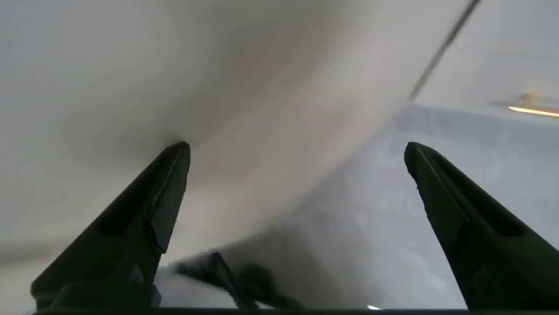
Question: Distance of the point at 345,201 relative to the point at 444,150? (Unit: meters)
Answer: 0.262 m

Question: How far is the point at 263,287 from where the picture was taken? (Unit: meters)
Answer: 0.706 m

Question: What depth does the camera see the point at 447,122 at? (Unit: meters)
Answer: 0.675 m

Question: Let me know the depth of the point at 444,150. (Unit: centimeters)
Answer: 67.2 cm

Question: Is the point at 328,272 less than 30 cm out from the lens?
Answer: no

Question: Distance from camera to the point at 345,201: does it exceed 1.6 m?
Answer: no

